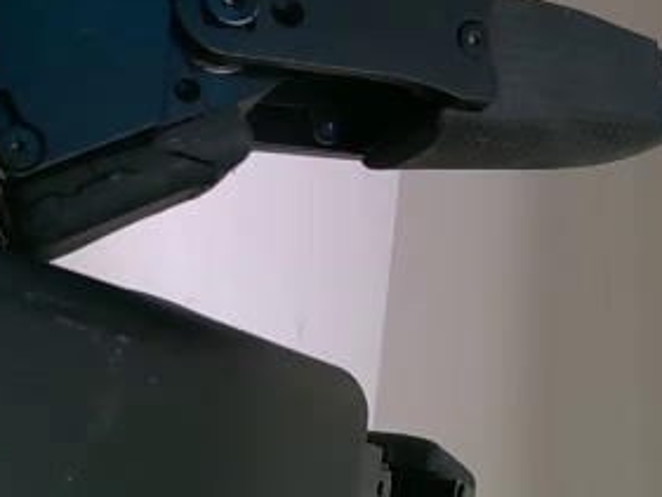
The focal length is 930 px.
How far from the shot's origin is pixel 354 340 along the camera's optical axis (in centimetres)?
65.5

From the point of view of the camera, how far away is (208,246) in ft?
1.37

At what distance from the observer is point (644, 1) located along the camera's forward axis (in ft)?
3.15

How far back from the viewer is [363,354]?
26.74 inches

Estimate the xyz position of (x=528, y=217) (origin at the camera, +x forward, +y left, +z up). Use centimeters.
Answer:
(79.5, -16.7, 2.7)

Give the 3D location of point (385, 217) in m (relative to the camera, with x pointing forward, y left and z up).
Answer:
(0.721, -0.041, 0.025)

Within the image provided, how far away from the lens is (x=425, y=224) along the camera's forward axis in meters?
0.76

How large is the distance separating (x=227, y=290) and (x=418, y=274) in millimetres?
334

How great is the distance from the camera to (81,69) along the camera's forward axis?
0.268 ft

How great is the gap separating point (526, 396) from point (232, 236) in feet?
1.31

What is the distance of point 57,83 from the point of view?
0.264ft

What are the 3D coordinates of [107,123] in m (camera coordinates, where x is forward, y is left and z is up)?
(0.082, 0.020, 0.011)

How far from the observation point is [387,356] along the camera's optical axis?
28.75 inches

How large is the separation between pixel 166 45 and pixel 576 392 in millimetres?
737

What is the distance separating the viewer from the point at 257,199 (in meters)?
0.47

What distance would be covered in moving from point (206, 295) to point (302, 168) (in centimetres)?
14.0

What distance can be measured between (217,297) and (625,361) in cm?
47.6
